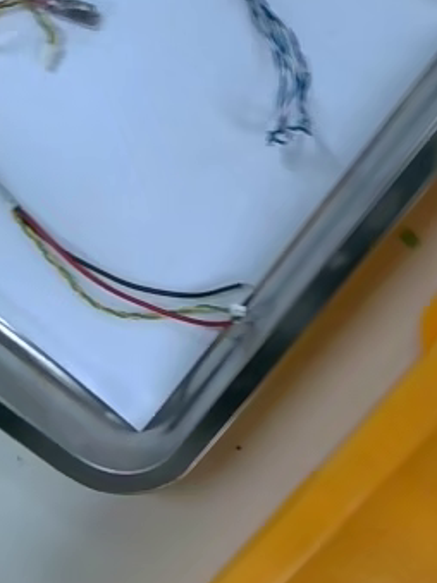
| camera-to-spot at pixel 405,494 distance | 26.9 centimeters |
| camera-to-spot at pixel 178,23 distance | 24.1 centimeters |
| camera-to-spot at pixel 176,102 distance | 24.8 centimeters |
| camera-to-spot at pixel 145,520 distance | 30.3 centimeters |
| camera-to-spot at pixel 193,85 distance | 24.6 centimeters |
